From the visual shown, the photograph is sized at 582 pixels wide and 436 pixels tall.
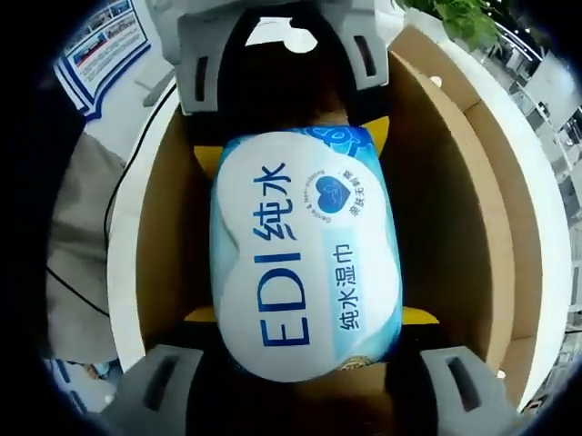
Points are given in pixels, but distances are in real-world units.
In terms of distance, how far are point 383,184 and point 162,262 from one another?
116mm

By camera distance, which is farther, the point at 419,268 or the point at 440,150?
the point at 419,268

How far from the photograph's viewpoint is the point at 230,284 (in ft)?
0.220

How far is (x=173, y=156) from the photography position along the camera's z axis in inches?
3.35

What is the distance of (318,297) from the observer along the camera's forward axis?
6.5 cm

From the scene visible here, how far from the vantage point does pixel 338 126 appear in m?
0.097

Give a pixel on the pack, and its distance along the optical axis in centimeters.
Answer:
(305, 245), 7.1 centimeters

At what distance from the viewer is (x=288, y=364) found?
57 mm

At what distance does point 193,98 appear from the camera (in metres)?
0.075

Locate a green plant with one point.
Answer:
(459, 18)

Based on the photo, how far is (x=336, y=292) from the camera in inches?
2.60

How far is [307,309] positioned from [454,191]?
89mm

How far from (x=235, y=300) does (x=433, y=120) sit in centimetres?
13.5

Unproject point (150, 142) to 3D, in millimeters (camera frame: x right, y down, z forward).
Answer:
(-230, -118, 194)

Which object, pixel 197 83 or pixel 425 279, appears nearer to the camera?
pixel 197 83

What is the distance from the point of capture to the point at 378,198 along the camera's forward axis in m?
0.079

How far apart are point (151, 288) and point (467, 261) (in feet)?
0.490

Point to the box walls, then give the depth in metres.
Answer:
[455,209], 0.076 metres

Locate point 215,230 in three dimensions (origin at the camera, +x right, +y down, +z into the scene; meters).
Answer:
(-0.040, 0.004, 0.077)
